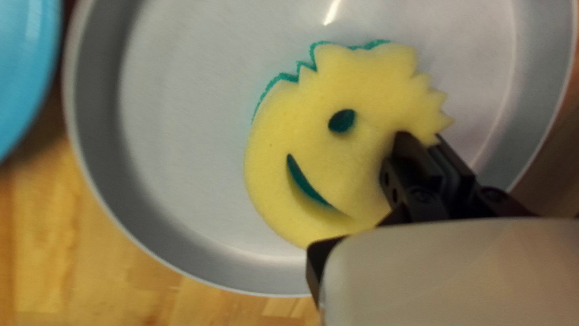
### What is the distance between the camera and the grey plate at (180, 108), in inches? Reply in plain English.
Seen from the camera, the grey plate at (180, 108) lies at a depth of 6.6 inches.

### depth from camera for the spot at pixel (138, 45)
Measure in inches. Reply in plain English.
From where the picture was taken, the spot at pixel (138, 45) is about 5.9 inches away.

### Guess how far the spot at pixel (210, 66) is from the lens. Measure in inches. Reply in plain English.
Along the camera's viewing axis, the spot at pixel (210, 66) is 6.2 inches out.

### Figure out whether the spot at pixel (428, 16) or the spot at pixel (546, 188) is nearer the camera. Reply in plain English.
Out of the spot at pixel (546, 188) and the spot at pixel (428, 16), closest to the camera is the spot at pixel (428, 16).

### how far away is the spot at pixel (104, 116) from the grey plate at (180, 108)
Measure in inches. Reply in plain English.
The grey plate at (180, 108) and the spot at pixel (104, 116) are 1.4 inches apart.

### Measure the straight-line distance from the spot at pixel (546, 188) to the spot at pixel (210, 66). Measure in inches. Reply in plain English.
Measured in 3D, the distance from the spot at pixel (546, 188) to the spot at pixel (210, 66) is 10.3 inches.

